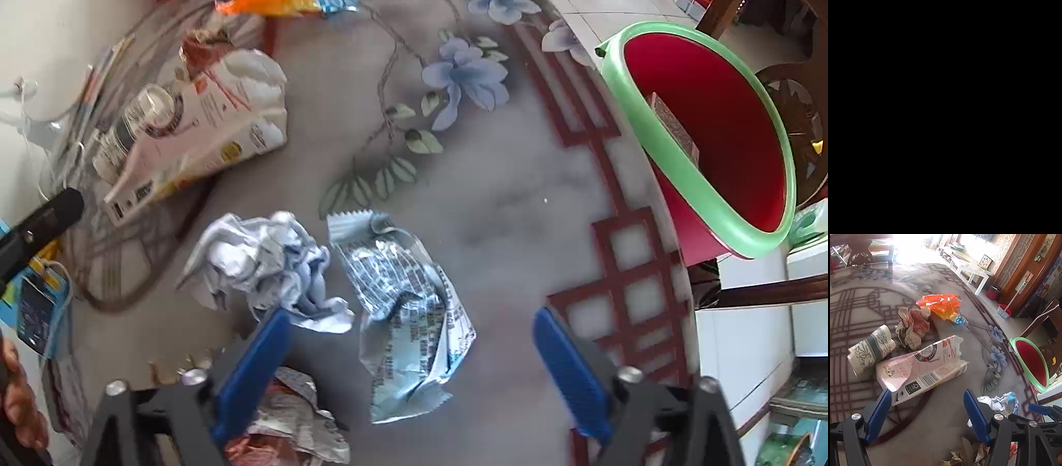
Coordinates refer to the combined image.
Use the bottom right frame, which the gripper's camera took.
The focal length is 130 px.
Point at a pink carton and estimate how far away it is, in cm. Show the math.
Location: (919, 368)
Opposite edges: (917, 351), (931, 389)
Span in the image = sqrt((931 - 917)^2 + (389 - 351)^2) = 40 px
Physical span: about 5.9 cm
Depth = focal length * physical span / span in the image = 130 * 5.9 / 40 = 19.2 cm
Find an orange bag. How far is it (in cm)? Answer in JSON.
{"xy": [940, 305], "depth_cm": 27.2}
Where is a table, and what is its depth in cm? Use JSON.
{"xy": [843, 335], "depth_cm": 23.5}
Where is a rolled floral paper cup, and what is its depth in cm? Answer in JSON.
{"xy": [871, 349], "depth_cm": 17.7}
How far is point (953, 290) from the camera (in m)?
0.412
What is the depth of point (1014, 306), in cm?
177.2
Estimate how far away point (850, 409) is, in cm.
17.2
